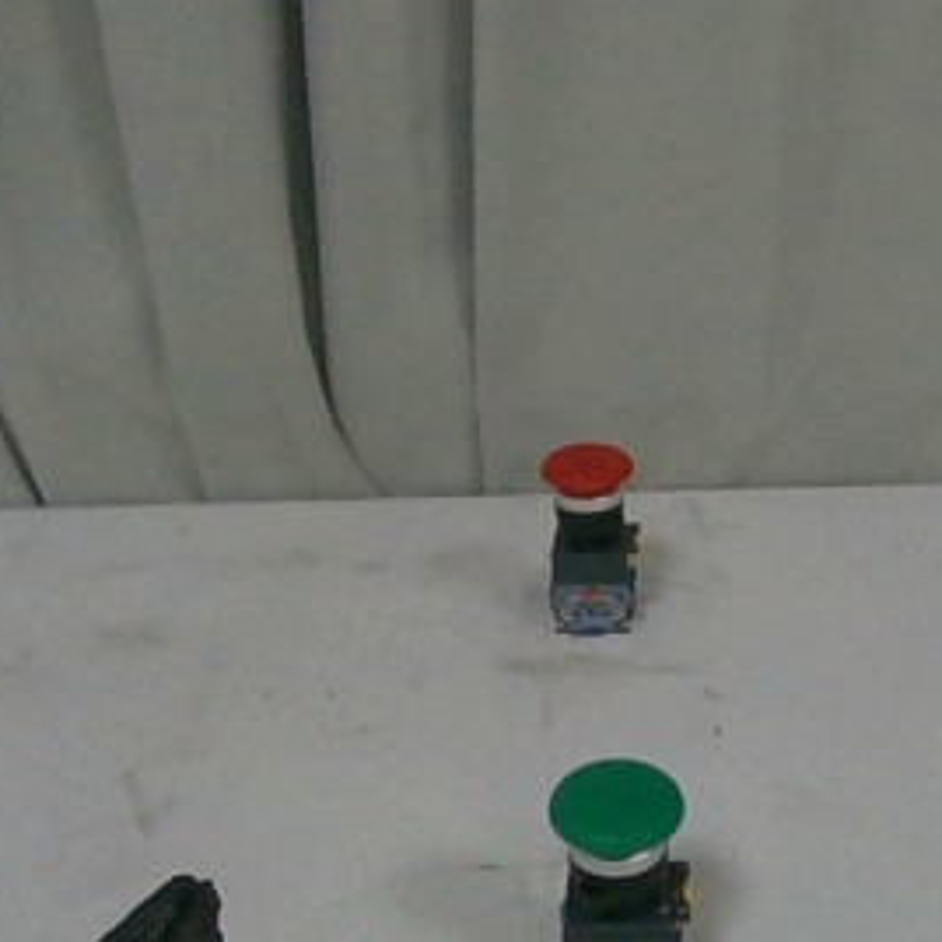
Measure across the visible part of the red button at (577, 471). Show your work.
Actual size ≈ 3.6 cm
Edges: (544, 471), (632, 471)
Apparent size = 632 - 544 = 88 px
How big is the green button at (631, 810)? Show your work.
Actual size ≈ 3.5 cm
Edges: (551, 810), (681, 810)
Apparent size = 681 - 551 = 130 px
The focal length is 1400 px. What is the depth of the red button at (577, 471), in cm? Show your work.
Depth = focal length * actual size / apparent size = 1400 * 3.6 / 88 = 57.3 cm
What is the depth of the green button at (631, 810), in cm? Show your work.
Depth = focal length * actual size / apparent size = 1400 * 3.5 / 130 = 37.7 cm
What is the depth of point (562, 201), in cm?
60.8
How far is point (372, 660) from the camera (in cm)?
58.9
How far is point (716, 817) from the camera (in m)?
0.498
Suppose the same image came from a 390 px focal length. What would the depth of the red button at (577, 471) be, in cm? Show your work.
Depth = focal length * actual size / apparent size = 390 * 3.6 / 88 = 16.0 cm
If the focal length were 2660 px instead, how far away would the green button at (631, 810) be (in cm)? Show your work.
Depth = focal length * actual size / apparent size = 2660 * 3.5 / 130 = 71.6 cm
